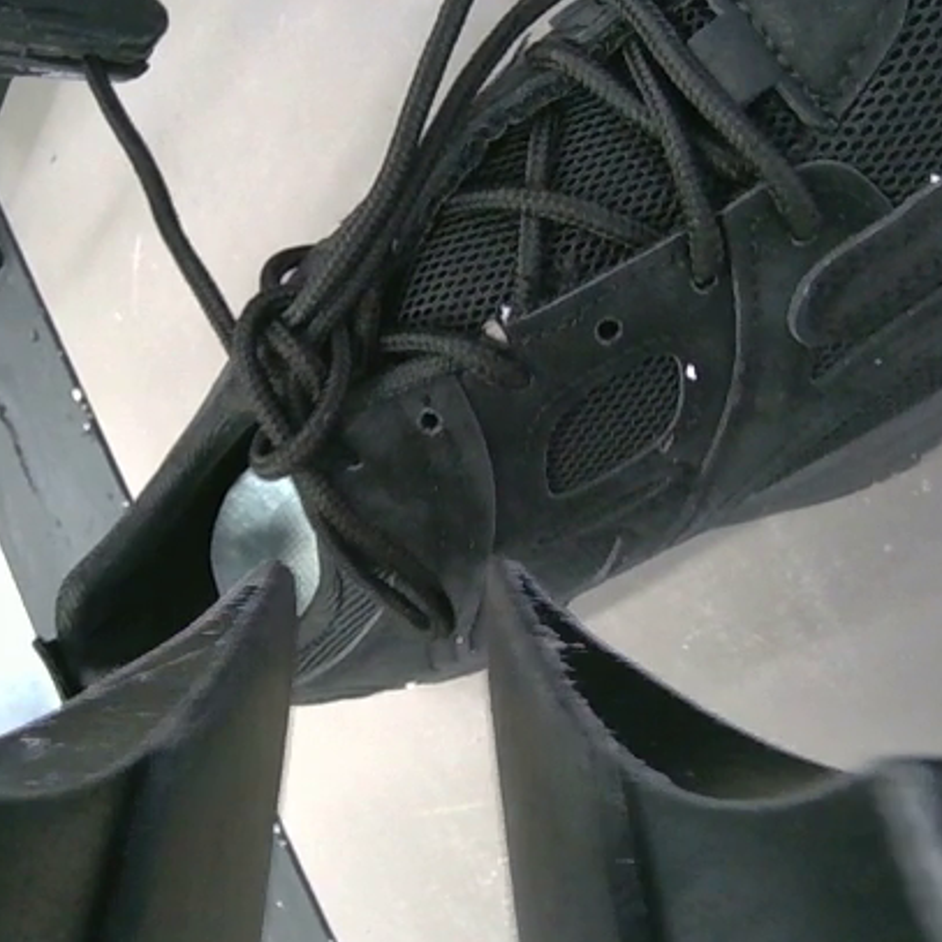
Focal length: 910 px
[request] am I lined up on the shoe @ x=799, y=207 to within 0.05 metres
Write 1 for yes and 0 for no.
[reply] 0
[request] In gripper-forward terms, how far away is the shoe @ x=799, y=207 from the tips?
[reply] Approximately 0.026 metres.
